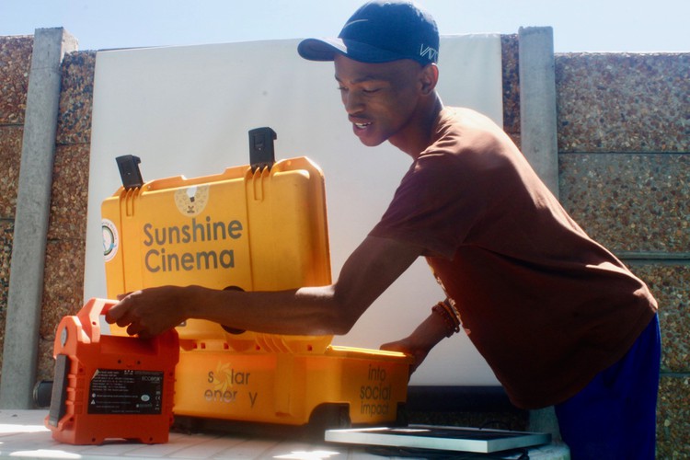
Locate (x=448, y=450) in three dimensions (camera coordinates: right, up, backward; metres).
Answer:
(0.17, -0.37, -1.14)

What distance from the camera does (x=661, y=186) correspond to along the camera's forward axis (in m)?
2.07

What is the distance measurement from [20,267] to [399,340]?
1271mm

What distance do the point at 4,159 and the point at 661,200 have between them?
7.03ft

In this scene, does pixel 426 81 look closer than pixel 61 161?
Yes

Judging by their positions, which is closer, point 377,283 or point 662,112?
point 377,283

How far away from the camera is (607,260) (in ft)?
4.39

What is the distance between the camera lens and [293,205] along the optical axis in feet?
4.42

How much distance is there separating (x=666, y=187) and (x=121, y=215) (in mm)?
1577

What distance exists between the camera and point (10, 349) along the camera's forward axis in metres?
2.18

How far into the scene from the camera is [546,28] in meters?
2.16

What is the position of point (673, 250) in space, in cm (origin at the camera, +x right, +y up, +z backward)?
(98, -6, -204)

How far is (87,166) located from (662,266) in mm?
1864

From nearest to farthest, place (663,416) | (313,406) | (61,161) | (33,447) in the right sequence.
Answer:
(33,447), (313,406), (663,416), (61,161)

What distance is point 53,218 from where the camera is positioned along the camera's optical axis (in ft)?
7.43

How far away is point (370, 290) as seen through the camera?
1.18m

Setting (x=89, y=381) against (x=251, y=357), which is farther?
(x=251, y=357)

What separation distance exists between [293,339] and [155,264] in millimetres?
410

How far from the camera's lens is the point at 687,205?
205 centimetres

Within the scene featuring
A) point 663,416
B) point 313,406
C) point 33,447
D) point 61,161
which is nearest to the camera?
point 33,447

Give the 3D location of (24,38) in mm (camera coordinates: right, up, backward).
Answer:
(-1119, 669, -2375)

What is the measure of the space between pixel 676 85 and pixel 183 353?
5.50ft

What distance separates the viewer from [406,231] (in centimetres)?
115
